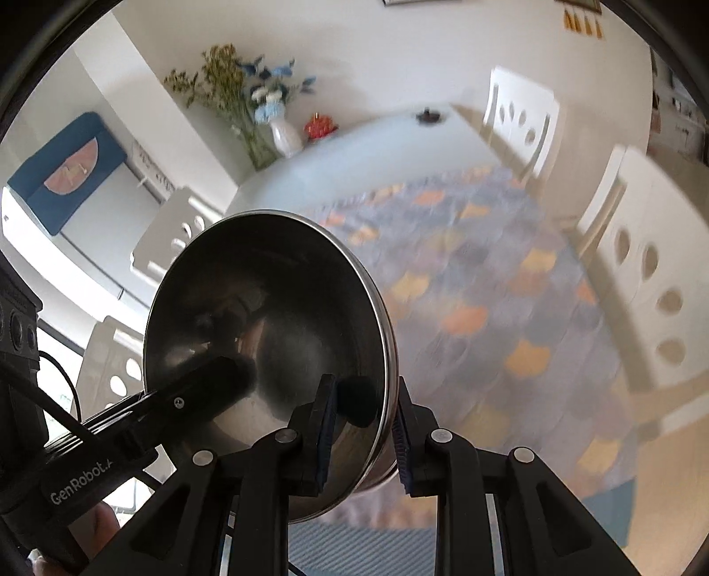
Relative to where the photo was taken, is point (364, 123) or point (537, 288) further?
point (364, 123)

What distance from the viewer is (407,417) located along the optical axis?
0.084m

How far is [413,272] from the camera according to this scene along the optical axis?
0.381 m

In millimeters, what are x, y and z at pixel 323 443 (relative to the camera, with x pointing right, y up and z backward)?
(-11, -41, -80)

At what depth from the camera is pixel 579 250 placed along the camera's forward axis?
35.6 cm

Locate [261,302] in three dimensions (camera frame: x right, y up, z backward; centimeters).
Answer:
(-5.0, 0.7, -13.7)

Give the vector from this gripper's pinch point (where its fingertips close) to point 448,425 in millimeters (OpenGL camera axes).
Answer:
(96, -81, -134)

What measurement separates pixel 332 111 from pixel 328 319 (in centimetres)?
95.2

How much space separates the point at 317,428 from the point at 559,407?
27.7 centimetres

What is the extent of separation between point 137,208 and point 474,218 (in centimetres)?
135.4

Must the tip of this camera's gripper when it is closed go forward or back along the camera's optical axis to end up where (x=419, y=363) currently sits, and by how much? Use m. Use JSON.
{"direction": "forward", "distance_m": 0.182}

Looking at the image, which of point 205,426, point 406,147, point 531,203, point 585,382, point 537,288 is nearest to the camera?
point 205,426

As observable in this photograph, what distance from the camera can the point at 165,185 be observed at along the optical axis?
0.773 m

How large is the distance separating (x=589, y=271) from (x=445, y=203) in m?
0.285

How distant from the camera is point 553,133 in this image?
34.3 centimetres

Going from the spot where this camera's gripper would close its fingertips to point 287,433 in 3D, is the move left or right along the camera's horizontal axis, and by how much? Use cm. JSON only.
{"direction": "left", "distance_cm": 2.3}

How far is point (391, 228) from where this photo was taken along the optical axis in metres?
0.447

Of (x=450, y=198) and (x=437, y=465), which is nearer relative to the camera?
(x=437, y=465)

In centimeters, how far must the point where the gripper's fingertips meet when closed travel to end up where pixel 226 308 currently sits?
8.0

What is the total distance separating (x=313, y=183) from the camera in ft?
2.104

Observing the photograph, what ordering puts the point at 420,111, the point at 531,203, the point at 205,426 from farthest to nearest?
1. the point at 420,111
2. the point at 531,203
3. the point at 205,426

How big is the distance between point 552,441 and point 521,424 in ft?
0.143

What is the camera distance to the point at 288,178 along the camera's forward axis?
0.716m

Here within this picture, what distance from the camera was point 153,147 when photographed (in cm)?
63.5

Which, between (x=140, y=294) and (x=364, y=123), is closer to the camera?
(x=364, y=123)

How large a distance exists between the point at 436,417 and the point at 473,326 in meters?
0.117

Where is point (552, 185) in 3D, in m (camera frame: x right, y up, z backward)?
(0.504, 0.334, -0.512)
